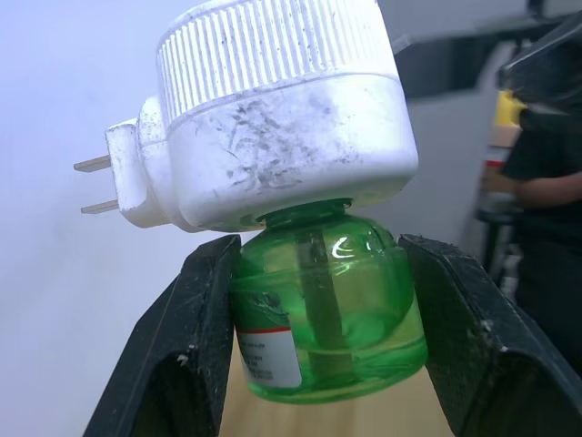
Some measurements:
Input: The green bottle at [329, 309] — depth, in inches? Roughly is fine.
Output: 3
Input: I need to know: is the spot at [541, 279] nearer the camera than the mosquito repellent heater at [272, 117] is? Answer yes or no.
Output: no
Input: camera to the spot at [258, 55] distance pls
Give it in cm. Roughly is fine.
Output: 7
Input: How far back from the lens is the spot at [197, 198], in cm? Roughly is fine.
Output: 7
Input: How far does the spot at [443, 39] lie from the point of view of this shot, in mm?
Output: 142
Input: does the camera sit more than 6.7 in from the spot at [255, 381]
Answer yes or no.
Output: no
